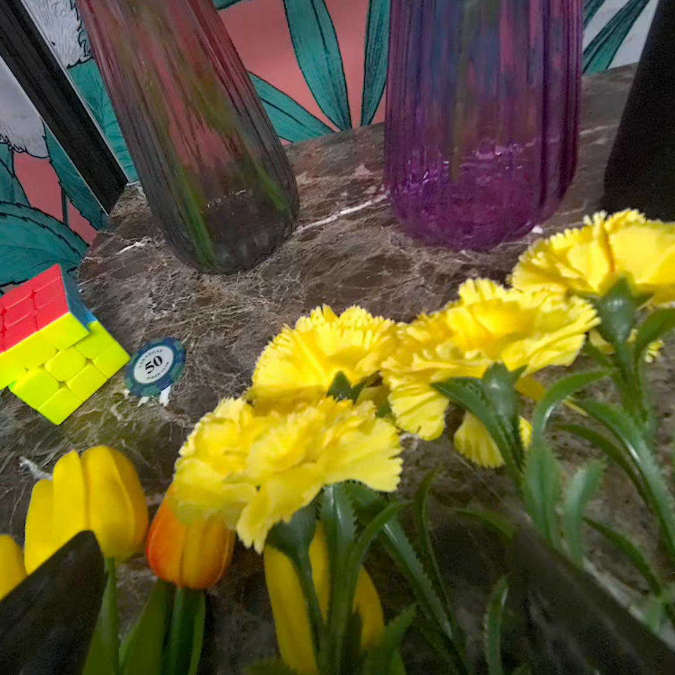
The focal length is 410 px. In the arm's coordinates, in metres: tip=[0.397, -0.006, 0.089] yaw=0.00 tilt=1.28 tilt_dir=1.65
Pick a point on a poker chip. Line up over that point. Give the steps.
Poker chip: at (155, 368)
Going straight down, the gripper lands at: (331, 592)
Error right in the image: about -0.110 m
Error up in the image: about 0.126 m
Image right, in the arm's axes = (cos(yaw), sin(yaw)) = (cos(0.00), sin(0.00)) = (1.000, 0.000)
Image up, in the arm's axes = (-sin(yaw), cos(yaw)) = (0.000, 1.000)
Move = error right * image right + error up * image up = -0.110 * (1.000, 0.000) + 0.126 * (0.000, 1.000) = (-0.110, 0.126) m
Target = tip + move = (0.397, -0.006) + (-0.110, 0.126) = (0.287, 0.120) m
Length of the move = sqrt((-0.110)^2 + 0.126^2) = 0.167 m
Already lined up (within 0.02 m)? 0.167 >= 0.02, so no
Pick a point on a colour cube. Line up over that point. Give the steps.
Colour cube: at (48, 341)
Going straight down, the gripper lands at: (331, 592)
Error right in the image: about -0.147 m
Error up in the image: about 0.116 m
Image right, in the arm's axes = (cos(yaw), sin(yaw)) = (cos(0.00), sin(0.00)) = (1.000, 0.000)
Image up, in the arm's axes = (-sin(yaw), cos(yaw)) = (0.000, 1.000)
Move = error right * image right + error up * image up = -0.147 * (1.000, 0.000) + 0.116 * (0.000, 1.000) = (-0.147, 0.116) m
Target = tip + move = (0.397, -0.006) + (-0.147, 0.116) = (0.250, 0.110) m
Length of the move = sqrt((-0.147)^2 + 0.116^2) = 0.187 m
Already lined up (within 0.02 m)? 0.187 >= 0.02, so no
